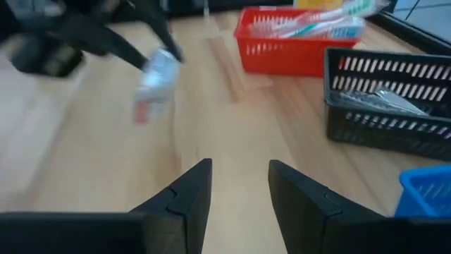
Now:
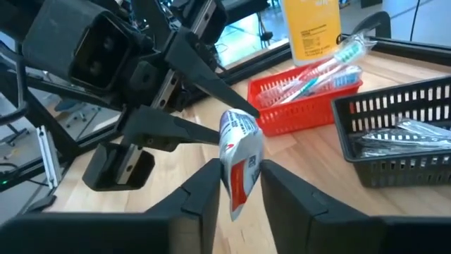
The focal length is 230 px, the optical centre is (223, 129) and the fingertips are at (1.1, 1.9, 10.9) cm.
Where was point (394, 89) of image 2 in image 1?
[387, 55]
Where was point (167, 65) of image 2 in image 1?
out of view
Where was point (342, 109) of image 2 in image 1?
[332, 60]
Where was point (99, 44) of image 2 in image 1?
out of view
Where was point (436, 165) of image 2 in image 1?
[402, 129]
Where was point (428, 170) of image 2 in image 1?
[392, 133]
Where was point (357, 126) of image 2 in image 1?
[338, 84]
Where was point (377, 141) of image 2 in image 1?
[352, 100]
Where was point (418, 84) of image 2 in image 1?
[411, 56]
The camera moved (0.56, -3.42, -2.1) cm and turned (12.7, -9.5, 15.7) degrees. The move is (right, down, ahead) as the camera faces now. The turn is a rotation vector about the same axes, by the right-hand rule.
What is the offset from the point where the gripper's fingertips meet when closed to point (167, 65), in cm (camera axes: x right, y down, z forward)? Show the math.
Same point in image 1: out of view, so can't triangulate
Depth by eye ≈ 18.1 cm
Right of the camera = (x − centre x) × depth ÷ focal length = (167 − 223) × 18.1 ÷ 230 = -4.4 cm
Down from the camera = (y − centre y) × depth ÷ focal length = (65 − 129) × 18.1 ÷ 230 = -5.0 cm
Offset = (right, down, depth) − fingertips = (-4.4, -5.0, 18.1) − (1.1, 1.9, 10.9) = (-5.5, -6.9, 7.2) cm
Between the fingers? no
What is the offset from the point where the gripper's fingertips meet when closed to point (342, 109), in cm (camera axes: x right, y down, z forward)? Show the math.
Same point in image 1: (332, 60)
Lens distortion: small
With the camera's turn undone = (332, 60) rotated by (-12.7, 9.5, -15.7) degrees = (357, 76)
Disparity in y = 76 − 109 = -33 px
Pixels from centre = 76 − 129 = -53 px
Depth = (focal length × move down − pixels from centre × move ahead) ÷ disparity = (230 × (-3.42) − (-53) × (-2.1)) ÷ (-33) = (-786.6 − 111.3) ÷ (-33) = -897.9 ÷ (-33) = 27.2 cm
Right of the camera = (x − centre x) × depth ÷ focal length = (342 − 223) × 27.2 ÷ 230 = 14.1 cm
Down from the camera = (y − centre y) × depth ÷ focal length = (109 − 129) × 27.2 ÷ 230 = -2.4 cm
Offset = (right, down, depth) − fingertips = (14.1, -2.4, 27.2) − (1.1, 1.9, 10.9) = (13.0, -4.3, 16.3) cm
Between the fingers? no
